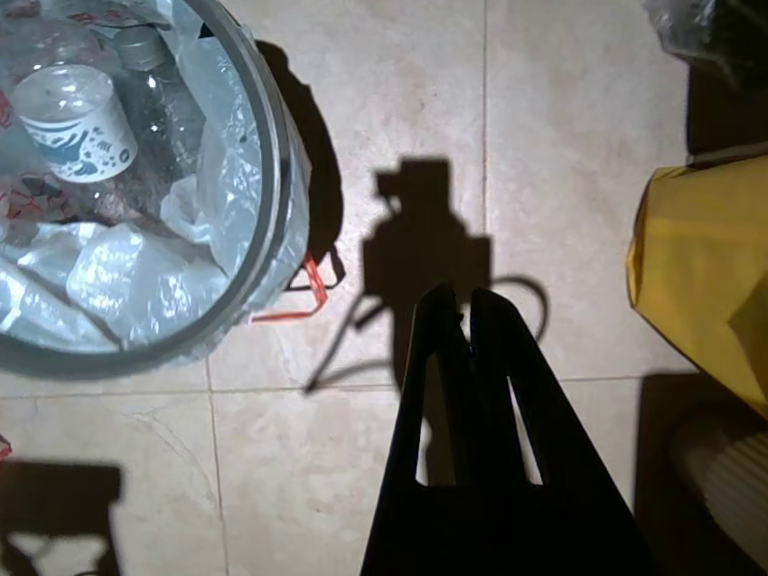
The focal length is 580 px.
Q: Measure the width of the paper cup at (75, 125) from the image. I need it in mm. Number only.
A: 61
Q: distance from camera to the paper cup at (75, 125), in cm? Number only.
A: 39.2
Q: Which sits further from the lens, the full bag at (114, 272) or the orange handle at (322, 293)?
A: orange handle
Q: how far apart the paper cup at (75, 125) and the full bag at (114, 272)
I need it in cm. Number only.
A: 10.7
